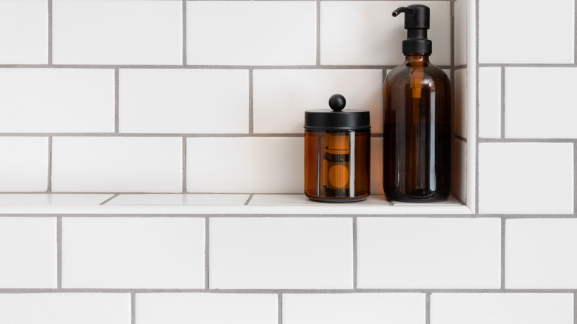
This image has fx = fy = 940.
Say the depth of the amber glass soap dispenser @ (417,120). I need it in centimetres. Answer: about 102.6 centimetres
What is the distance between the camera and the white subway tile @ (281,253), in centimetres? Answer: about 100.9 centimetres
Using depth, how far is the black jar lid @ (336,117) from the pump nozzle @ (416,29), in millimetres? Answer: about 135 millimetres
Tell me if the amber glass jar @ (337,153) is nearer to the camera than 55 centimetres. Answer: nope
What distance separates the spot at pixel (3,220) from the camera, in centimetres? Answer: about 100.7 centimetres
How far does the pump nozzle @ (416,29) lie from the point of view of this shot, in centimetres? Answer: about 103.6 centimetres
